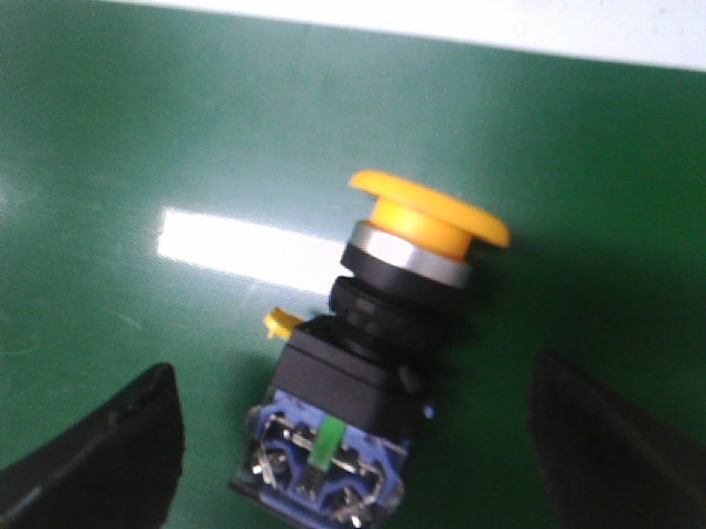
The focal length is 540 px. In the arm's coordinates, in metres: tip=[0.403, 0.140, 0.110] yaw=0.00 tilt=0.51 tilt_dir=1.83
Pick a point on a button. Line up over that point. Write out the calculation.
Button: pixel (327, 441)
Spot straight below the gripper: (363, 400)
Error right in the picture: about -0.008 m
Error up in the picture: about -0.008 m
Picture right, in the arm's axes = (cos(yaw), sin(yaw)) = (cos(0.00), sin(0.00)) = (1.000, 0.000)
Picture up, in the arm's axes = (-sin(yaw), cos(yaw)) = (0.000, 1.000)
Move = error right * picture right + error up * picture up = -0.008 * (1.000, 0.000) + (-0.008) * (0.000, 1.000) = (-0.008, -0.008) m
New position = tip + move = (0.403, 0.140) + (-0.008, -0.008) = (0.395, 0.132) m
Length of the move = sqrt((-0.008)^2 + (-0.008)^2) = 0.011 m
Lined up already (within 0.02 m)? 0.011 < 0.02, so yes
